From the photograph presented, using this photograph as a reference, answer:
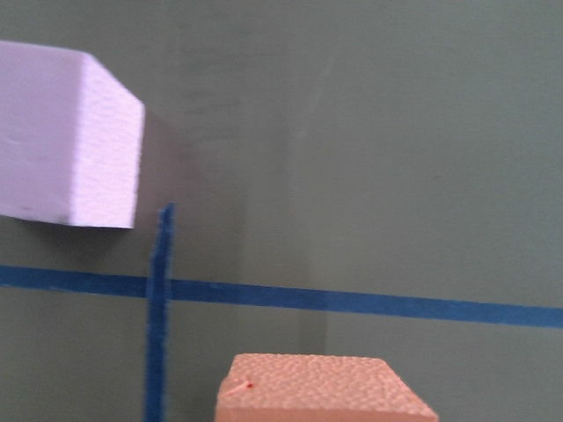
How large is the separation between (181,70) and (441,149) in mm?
133

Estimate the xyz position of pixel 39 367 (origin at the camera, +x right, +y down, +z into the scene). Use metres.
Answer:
(-0.113, 0.072, 0.190)

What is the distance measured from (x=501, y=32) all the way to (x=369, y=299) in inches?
5.92

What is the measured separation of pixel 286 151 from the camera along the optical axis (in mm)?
200

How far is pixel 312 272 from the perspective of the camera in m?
0.197

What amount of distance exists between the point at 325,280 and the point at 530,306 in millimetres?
101

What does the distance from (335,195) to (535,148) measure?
0.339ft

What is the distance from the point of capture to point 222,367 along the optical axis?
7.61 inches

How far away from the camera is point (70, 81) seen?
141mm

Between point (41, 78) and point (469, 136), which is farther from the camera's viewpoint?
point (469, 136)

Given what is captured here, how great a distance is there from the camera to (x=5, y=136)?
0.139 meters

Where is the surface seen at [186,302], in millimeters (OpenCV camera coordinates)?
(-45, 42, 194)

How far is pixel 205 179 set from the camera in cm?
19.8

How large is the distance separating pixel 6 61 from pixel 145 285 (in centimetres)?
10.6

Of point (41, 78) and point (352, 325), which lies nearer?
point (41, 78)

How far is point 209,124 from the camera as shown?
0.199 metres

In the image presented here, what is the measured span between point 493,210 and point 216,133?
141 mm

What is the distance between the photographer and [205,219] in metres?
0.197

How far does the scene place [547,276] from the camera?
0.200 meters

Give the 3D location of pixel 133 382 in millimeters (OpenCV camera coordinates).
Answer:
(-70, 79, 191)
